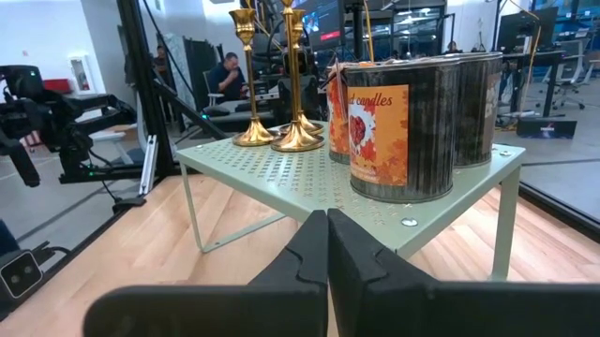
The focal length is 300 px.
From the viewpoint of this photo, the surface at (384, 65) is 16 centimeters away.
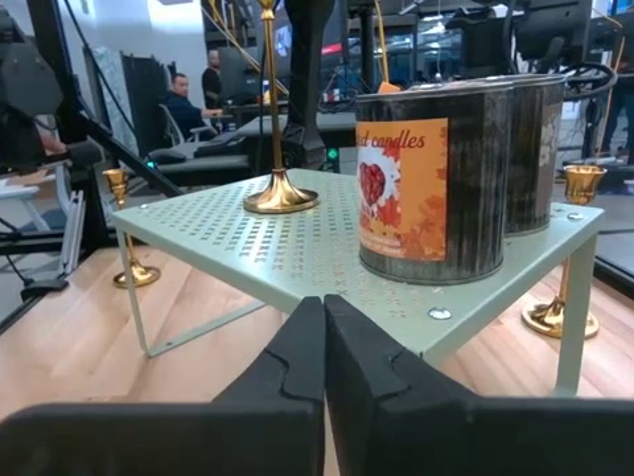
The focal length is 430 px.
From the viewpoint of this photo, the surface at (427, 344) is 16 centimeters away.
